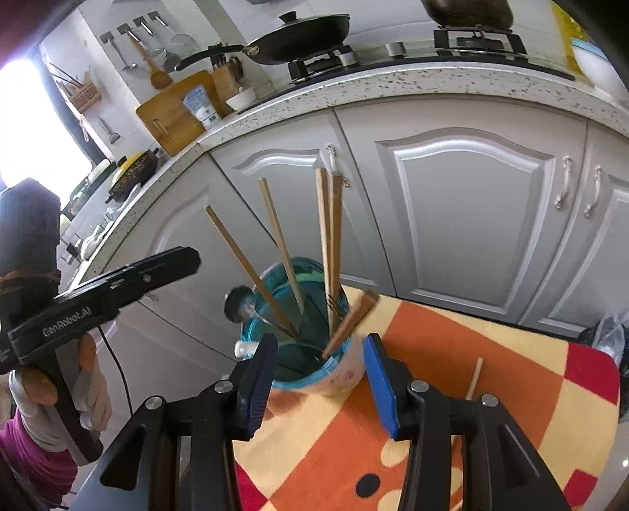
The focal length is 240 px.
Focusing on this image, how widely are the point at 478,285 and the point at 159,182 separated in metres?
0.89

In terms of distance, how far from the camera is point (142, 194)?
1.608ft

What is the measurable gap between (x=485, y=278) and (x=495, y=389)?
1.328 ft

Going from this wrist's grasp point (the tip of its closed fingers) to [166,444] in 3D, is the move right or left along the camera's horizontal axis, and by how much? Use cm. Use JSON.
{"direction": "left", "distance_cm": 4.9}

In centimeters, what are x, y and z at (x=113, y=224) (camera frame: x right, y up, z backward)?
(-57.4, 15.3, -49.2)

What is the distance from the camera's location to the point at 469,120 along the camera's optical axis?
24.9cm

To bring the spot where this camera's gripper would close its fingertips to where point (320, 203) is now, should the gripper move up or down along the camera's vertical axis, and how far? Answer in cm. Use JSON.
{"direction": "up", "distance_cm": 9.1}

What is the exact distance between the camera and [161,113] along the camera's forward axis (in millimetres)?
619

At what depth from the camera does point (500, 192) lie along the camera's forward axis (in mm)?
315

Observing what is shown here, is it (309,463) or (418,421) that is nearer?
(418,421)

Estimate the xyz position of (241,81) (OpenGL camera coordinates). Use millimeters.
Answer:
(-298, 778, -685)

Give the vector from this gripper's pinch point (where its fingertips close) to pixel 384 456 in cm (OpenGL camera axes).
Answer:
(7.7, -16.7, -8.6)

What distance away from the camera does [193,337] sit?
2.334 feet

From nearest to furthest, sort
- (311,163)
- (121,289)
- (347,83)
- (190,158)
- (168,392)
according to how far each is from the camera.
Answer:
(121,289)
(347,83)
(311,163)
(190,158)
(168,392)

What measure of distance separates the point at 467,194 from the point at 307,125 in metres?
0.33

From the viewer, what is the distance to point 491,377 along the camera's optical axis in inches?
8.36

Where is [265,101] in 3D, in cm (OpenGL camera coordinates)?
(-12.0, 41.4, -44.6)

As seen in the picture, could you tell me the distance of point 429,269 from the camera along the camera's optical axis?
0.61 metres

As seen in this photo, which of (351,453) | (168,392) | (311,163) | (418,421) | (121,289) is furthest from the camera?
(168,392)

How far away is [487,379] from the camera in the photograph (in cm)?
21.4

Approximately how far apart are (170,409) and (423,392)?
8.9cm

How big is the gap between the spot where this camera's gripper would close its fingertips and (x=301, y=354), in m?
0.14

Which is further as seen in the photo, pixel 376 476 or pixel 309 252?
pixel 309 252

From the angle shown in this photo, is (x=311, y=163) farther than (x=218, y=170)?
No

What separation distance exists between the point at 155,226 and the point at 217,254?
0.24m

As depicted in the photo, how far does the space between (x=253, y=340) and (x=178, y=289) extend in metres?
0.53

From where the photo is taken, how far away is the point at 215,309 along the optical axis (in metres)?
0.77
